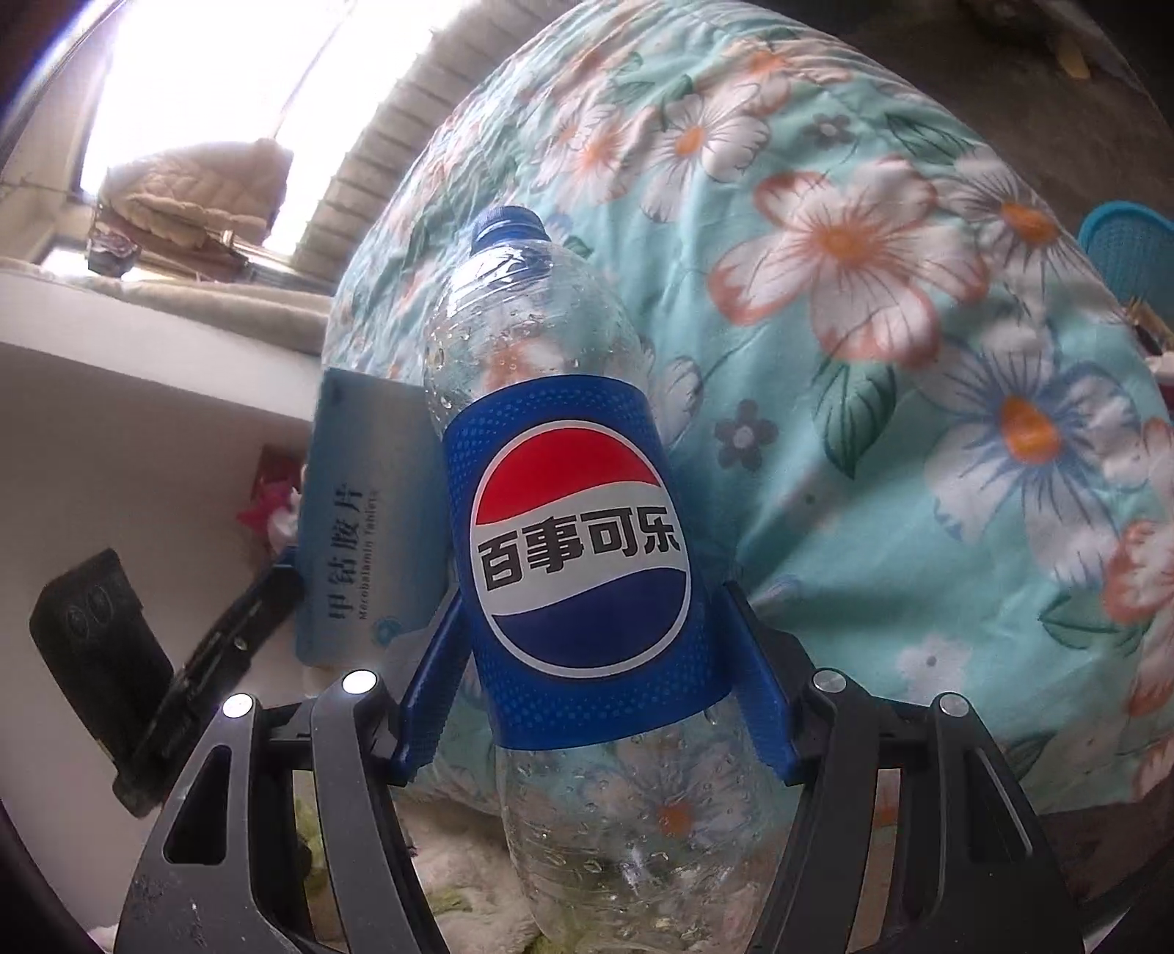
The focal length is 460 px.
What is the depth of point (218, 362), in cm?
98.1
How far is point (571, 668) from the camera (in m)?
0.084
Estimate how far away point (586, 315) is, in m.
0.119
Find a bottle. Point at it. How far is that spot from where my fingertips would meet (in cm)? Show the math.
Where the fingertips would meet: pixel (603, 611), depth ~ 12.9 cm
Bottle: pixel (593, 630), depth ~ 8.5 cm
Ahead = object depth - fingertip depth = 8.5 - 12.9 = -4.4 cm
Right of the fingertips ~ -0.2 cm
Down from the fingertips ~ -0.9 cm
Straight-line distance = sqrt(ahead**2 + right**2 + down**2) = sqrt((-4.4)**2 + (-0.2)**2 + (-0.9)**2) = 4.5 cm
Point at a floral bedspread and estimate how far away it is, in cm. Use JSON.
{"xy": [910, 419], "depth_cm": 8.0}
